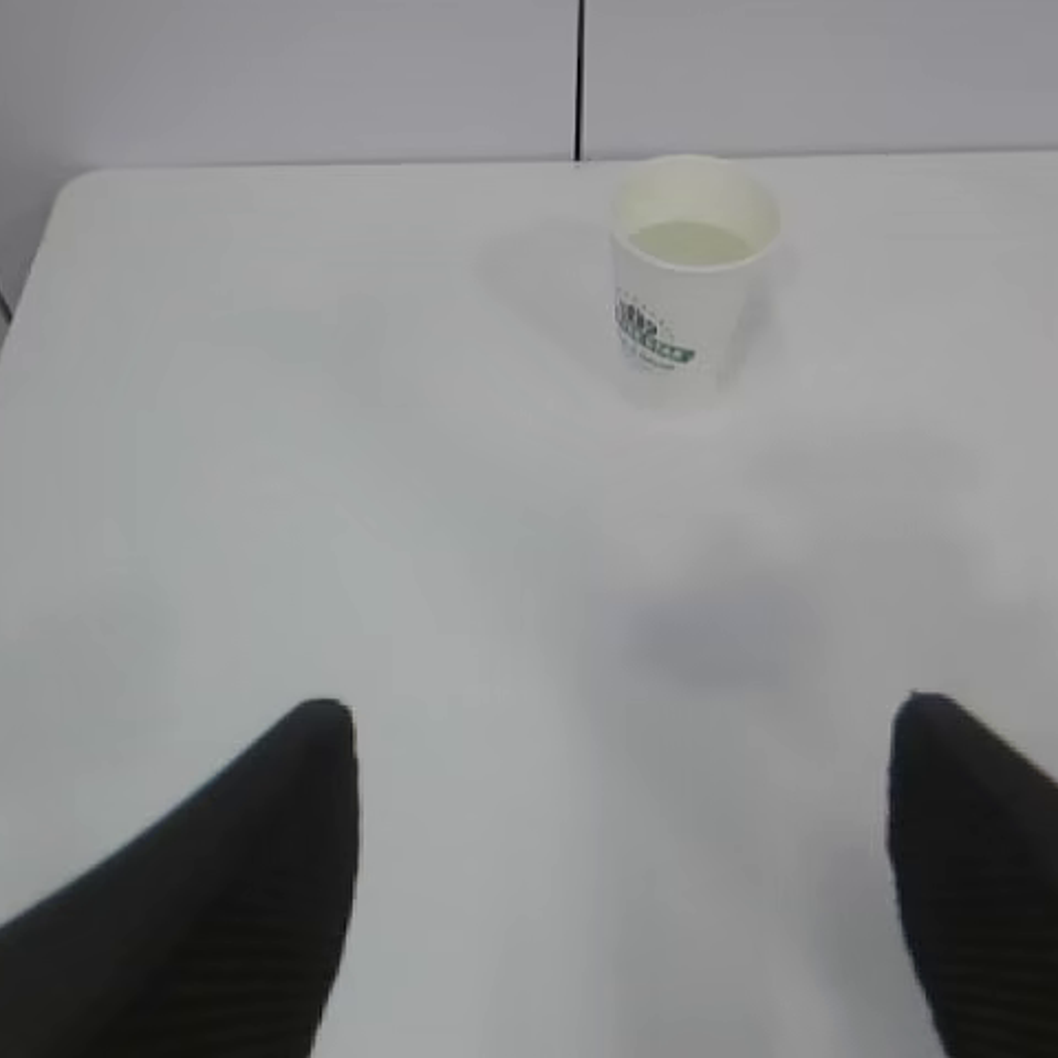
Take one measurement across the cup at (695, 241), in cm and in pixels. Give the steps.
True size ≈ 10.8 cm
Edge pixels: (695, 155), (695, 400)
Size in pixels = 400 − 155 = 245 px
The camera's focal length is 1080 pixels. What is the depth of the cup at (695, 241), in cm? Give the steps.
Depth = focal length × true size ÷ size in pixels = 1080 × 10.8 ÷ 245 = 47.6 cm
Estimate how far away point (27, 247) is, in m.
0.618
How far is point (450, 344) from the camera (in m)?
0.527
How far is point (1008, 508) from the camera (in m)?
0.477
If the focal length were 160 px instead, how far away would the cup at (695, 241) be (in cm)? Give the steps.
Depth = focal length × true size ÷ size in pixels = 160 × 10.8 ÷ 245 = 7.1 cm
